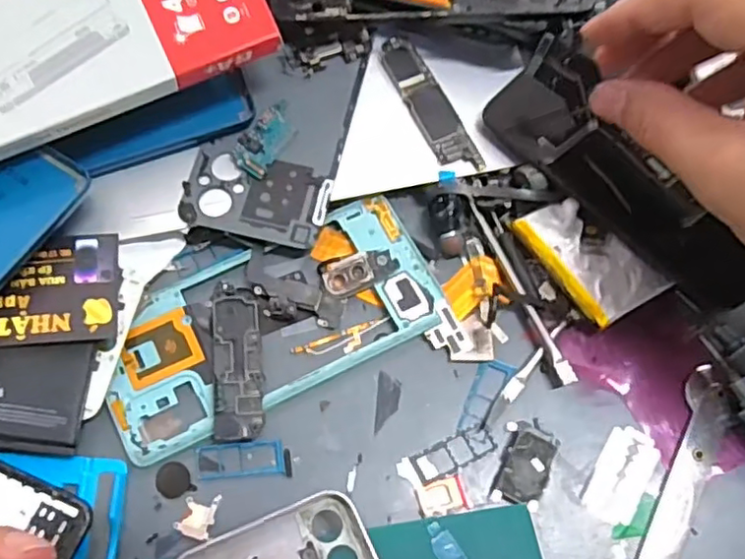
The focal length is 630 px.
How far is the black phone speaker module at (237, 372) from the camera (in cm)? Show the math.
Edge pixels: (232, 285), (237, 442)
Real size ~ 7.3 cm
Size in pixels = sqrt((237 - 232)**2 + (442 - 285)**2) = 157 px
Depth = focal length * real size / size in pixels = 630 * 7.3 / 157 = 29.3 cm
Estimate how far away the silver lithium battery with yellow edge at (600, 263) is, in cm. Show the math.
Edge pixels: (525, 214), (636, 309)
Real size ~ 6.8 cm
Size in pixels = sqrt((636 - 525)**2 + (309 - 214)**2) = 146 px
Depth = focal length * real size / size in pixels = 630 * 6.8 / 146 = 29.3 cm
